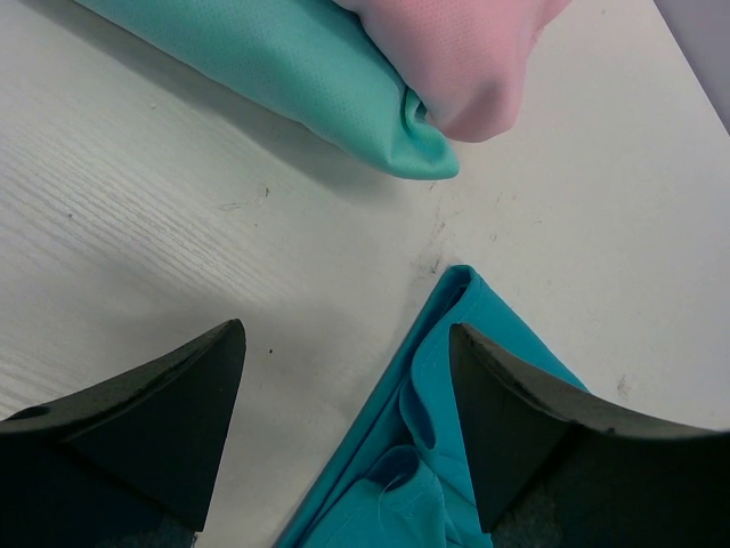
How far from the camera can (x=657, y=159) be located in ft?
1.116

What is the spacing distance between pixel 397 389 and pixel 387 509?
0.181 feet

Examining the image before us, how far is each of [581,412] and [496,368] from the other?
26 millimetres

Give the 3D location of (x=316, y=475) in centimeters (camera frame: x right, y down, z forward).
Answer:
(-2.1, 9.0, 20.6)

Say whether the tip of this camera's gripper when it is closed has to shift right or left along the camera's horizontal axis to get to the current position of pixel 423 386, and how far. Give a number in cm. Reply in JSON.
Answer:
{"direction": "right", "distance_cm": 3.6}

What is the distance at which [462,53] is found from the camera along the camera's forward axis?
148 mm

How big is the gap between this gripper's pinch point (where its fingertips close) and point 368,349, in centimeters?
7.1

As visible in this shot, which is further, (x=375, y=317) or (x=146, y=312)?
(x=375, y=317)

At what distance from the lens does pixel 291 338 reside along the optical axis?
0.199 metres

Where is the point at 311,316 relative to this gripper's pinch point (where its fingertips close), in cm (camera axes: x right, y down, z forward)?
(-1.8, 0.0, 5.4)

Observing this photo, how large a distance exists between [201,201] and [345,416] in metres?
0.116

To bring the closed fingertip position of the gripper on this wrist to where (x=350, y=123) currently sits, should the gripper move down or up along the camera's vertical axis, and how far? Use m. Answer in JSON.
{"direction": "up", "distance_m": 0.071}

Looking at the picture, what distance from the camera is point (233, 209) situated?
0.186 metres

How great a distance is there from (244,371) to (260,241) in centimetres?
5.5

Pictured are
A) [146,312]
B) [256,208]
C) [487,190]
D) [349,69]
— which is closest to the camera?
[349,69]

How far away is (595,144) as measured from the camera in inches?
11.92

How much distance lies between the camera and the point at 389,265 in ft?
0.733

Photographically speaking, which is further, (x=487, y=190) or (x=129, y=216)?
(x=487, y=190)

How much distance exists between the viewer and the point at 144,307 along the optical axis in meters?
0.170

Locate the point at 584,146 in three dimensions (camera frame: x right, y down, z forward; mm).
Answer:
(148, -88, 297)

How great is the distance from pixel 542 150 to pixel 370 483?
21.7cm

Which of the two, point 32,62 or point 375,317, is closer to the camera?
point 32,62

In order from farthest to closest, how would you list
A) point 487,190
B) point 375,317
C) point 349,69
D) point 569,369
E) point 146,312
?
point 569,369, point 487,190, point 375,317, point 146,312, point 349,69

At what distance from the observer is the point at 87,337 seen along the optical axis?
161mm

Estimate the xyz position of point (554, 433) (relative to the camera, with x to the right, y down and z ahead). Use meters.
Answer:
(0.029, 0.023, 0.067)

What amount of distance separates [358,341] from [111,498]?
14.9 centimetres

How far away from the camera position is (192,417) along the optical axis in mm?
104
